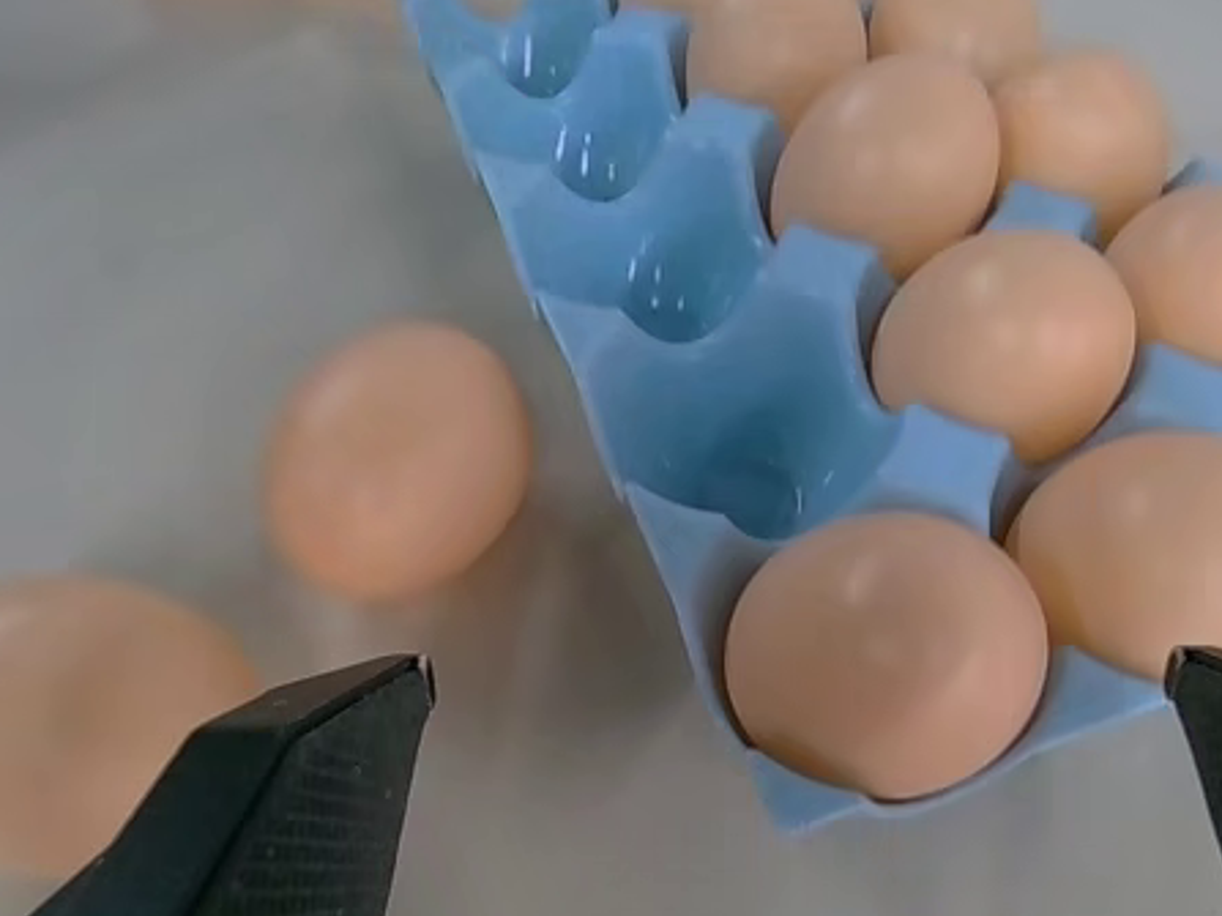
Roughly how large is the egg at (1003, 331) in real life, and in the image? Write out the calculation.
Real size ≈ 4.0 cm
Edges: (900, 291), (1125, 378)
Size in pixels = √((1125 − 900)² + (378 − 291)²) = 241 px
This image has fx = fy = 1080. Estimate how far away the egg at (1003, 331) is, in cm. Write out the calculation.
Depth = focal length × real size / size in pixels = 1080 × 4.0 / 241 = 17.9 cm
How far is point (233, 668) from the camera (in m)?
0.16
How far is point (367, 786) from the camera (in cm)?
8.6
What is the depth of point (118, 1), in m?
0.30
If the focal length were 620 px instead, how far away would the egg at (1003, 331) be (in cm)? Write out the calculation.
Depth = focal length × real size / size in pixels = 620 × 4.0 / 241 = 10.3 cm
